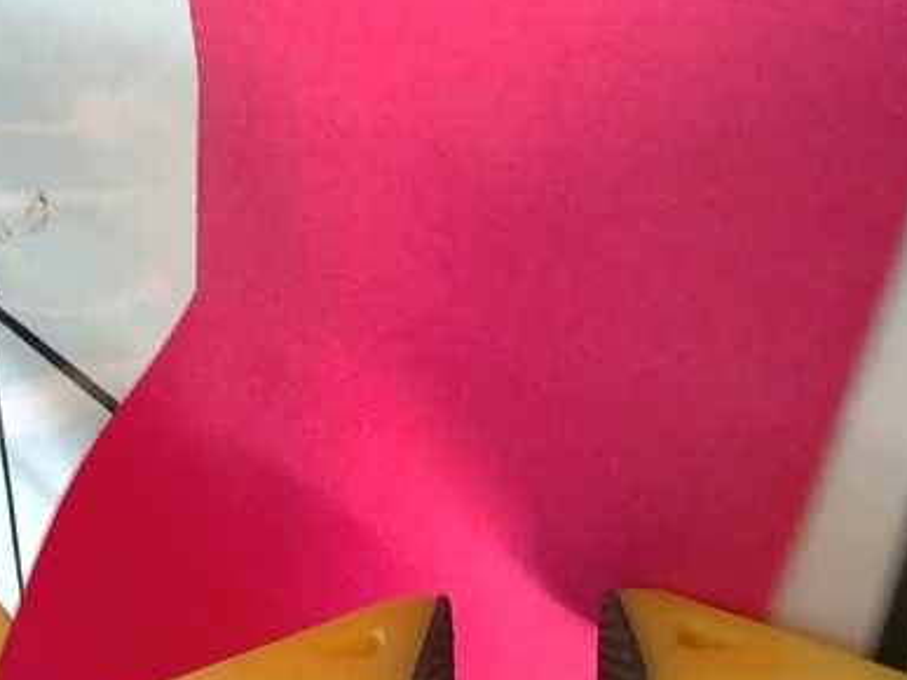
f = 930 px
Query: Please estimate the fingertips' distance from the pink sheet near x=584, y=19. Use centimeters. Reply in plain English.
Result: 6.0 centimetres away.
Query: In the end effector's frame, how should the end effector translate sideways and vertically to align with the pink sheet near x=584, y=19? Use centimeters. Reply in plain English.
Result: Go 0.5 centimetres to the right and 5.8 centimetres up.
